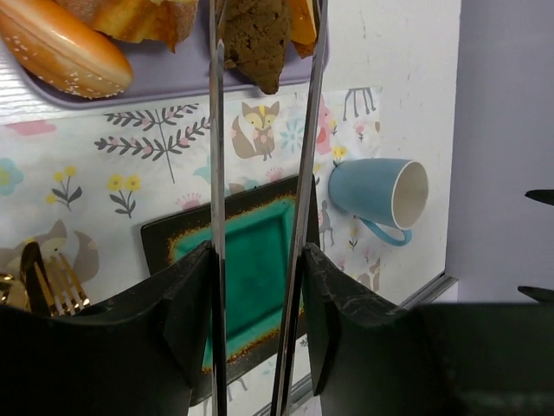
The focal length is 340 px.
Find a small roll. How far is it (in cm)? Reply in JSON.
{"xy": [74, 58], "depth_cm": 20.8}
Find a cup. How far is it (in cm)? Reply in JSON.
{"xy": [385, 191], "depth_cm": 37.9}
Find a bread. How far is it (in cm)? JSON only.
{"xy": [130, 21], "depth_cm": 22.3}
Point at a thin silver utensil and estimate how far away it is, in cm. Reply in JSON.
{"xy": [291, 308], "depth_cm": 13.4}
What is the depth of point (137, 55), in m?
0.275
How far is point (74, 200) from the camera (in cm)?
26.8
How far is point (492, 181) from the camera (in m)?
0.683
